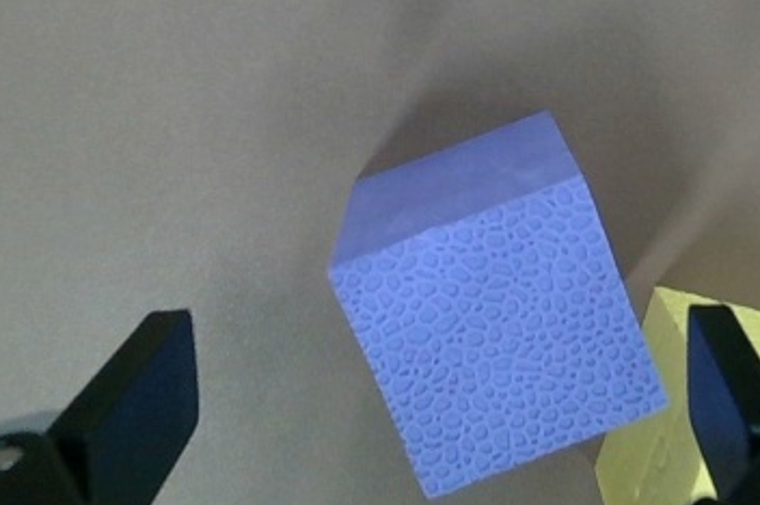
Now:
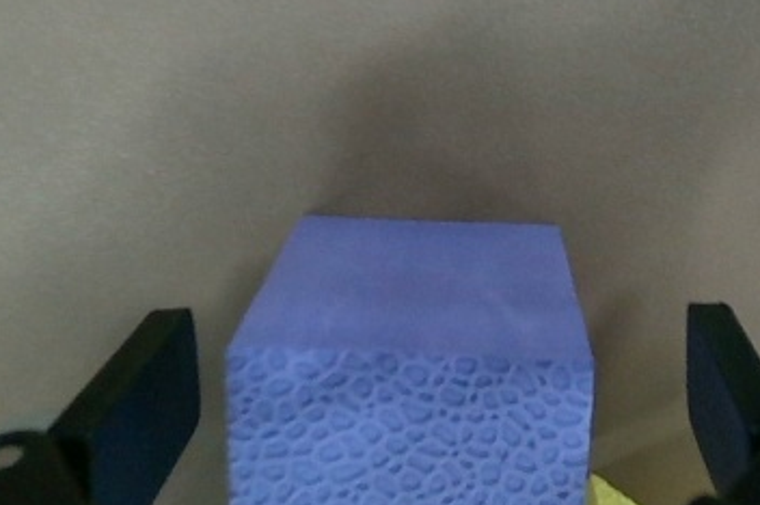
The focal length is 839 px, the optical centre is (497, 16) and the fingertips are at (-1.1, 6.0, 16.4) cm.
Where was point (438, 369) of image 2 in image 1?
[477, 225]
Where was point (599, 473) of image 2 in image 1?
[661, 283]
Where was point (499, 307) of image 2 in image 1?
[510, 172]
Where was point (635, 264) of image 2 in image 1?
[619, 112]
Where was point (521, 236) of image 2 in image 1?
[519, 127]
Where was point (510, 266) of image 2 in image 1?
[514, 147]
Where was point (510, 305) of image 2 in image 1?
[518, 168]
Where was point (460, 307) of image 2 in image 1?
[482, 184]
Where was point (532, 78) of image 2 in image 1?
[480, 7]
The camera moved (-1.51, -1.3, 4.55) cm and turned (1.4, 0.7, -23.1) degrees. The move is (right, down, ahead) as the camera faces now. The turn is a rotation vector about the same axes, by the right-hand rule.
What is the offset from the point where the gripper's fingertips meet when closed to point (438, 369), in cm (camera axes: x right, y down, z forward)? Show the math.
Same point in image 1: (477, 225)
Lens distortion: small
With the camera's turn undone = (477, 225) rotated by (-1.4, -0.7, 23.1) degrees = (382, 220)
Shift in y = 220 - 369 = -149 px
Pixels from centre = 220 - 16 = 204 px
Depth = (focal length * move down - pixels from centre * move ahead) / shift = (839 * (-1.3) - 204 * 4.55) / (-149) = (-1090.7 - 928.2) / (-149) = -2018.9 / (-149) = 13.5 cm
Right of the camera = (x - centre x) * depth / focal length = (438 - 497) * 13.5 / 839 = -0.9 cm
Down from the camera = (y - centre y) * depth / focal length = (369 - 16) * 13.5 / 839 = 5.7 cm
From the fingertips = (right, down, depth) - fingertips = (-0.9, 5.7, 13.5) - (-1.1, 6.0, 16.4) = (0.2, -0.3, -2.9) cm
Between the fingers? maybe
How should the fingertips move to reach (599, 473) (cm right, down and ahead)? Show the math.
Same point in image 1: (661, 283)
Lens distortion: small
With the camera's turn undone = (661, 283) rotated by (-1.4, -0.7, 23.1) degrees = (529, 346)
Shift in y = 346 - 473 = -127 px
Pixels from centre = 346 - 16 = 330 px
Depth = (focal length * move down - pixels from centre * move ahead) / shift = (839 * (-1.3) - 330 * 4.55) / (-127) = (-1090.7 - 1501.5) / (-127) = -2592.2 / (-127) = 20.4 cm
Right of the camera ≈ 2.5 cm
Down from the camera ≈ 11.3 cm
From the fingertips = (right, down, depth) - fingertips = (2.5, 11.3, 20.4) - (-1.1, 6.0, 16.4) = (3.6, 5.3, 4.0) cm
Between the fingers? no
